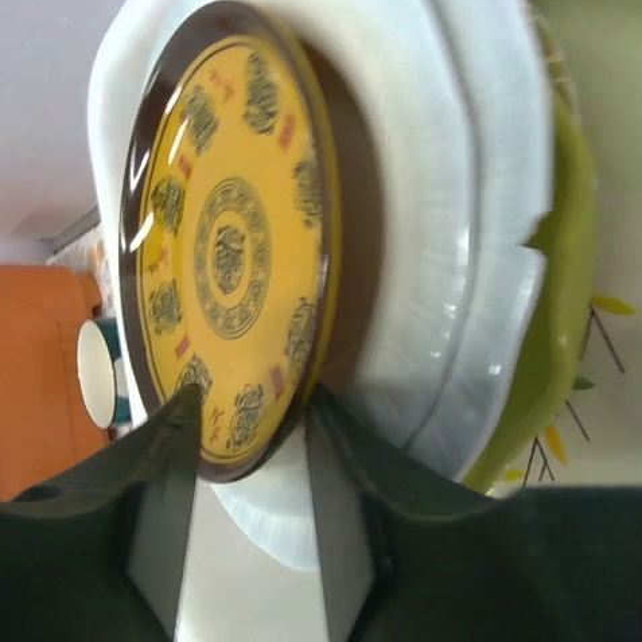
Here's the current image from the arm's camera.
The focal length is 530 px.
the white plate @ (502, 73) distance from fingertips (millimetres): 96
